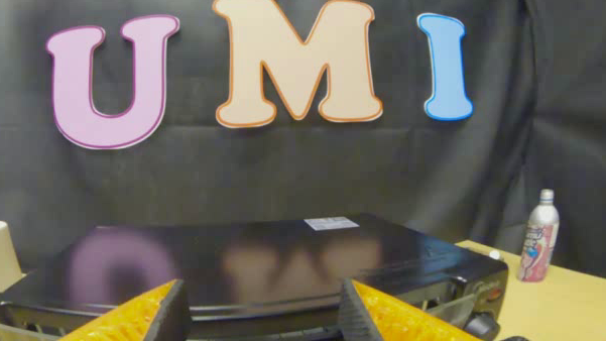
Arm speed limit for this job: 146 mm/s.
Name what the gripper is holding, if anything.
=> nothing
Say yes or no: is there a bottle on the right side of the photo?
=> yes
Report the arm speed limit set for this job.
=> 146 mm/s
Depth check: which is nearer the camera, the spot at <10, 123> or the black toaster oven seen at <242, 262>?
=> the black toaster oven seen at <242, 262>
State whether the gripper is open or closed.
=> open
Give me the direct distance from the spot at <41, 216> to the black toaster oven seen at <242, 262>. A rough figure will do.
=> 23 in
